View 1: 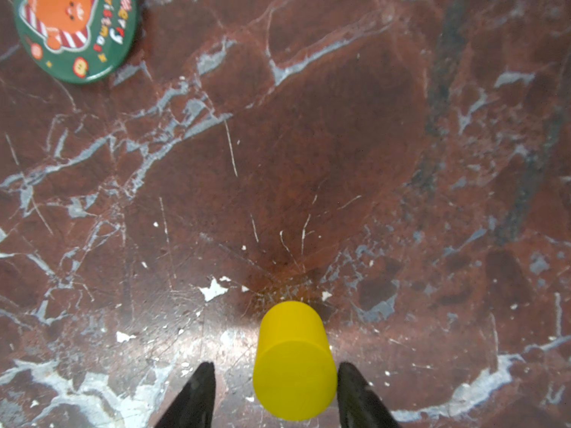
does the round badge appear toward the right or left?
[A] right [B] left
[B]
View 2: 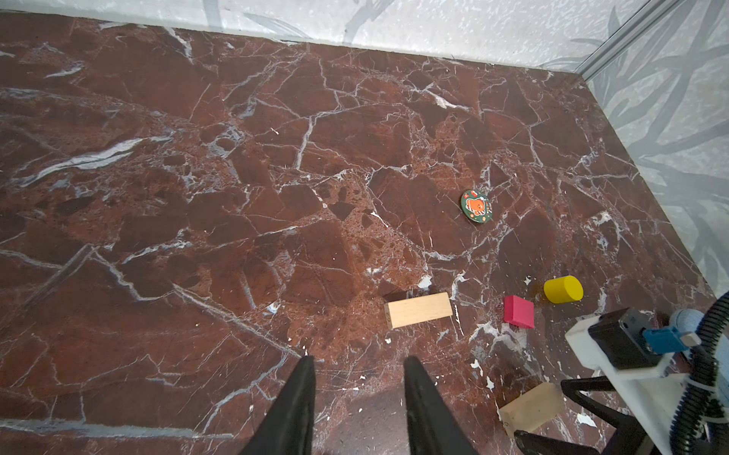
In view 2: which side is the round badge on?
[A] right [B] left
[A]
